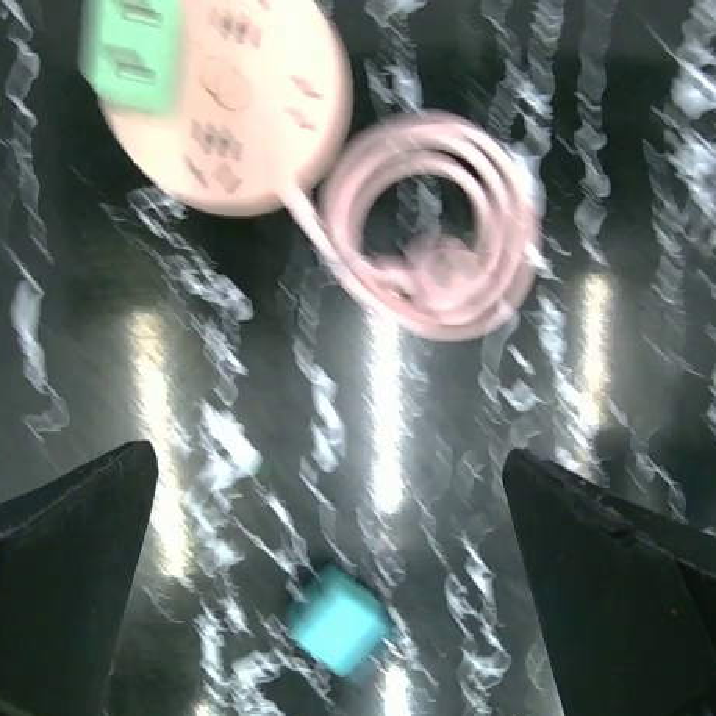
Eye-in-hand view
(1) Does the flat round tan disc come before or after the image centre in a left-to-right scan?
Solution: before
(2) If you number the objects in this photo along a horizontal line so that the small teal cube located at (336, 618) gets a larger number than the flat round tan disc, do you start counting from the right or left?
Solution: left
